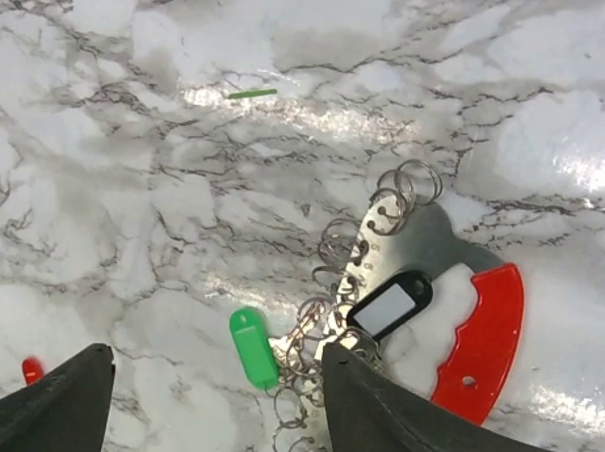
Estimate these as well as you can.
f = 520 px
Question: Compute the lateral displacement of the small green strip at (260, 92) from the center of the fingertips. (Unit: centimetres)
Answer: 2.0 centimetres to the right

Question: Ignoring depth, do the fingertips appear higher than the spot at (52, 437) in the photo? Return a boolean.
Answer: True

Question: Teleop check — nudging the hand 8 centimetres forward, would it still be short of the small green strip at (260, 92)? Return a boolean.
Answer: True

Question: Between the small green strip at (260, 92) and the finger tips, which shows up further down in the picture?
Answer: The finger tips

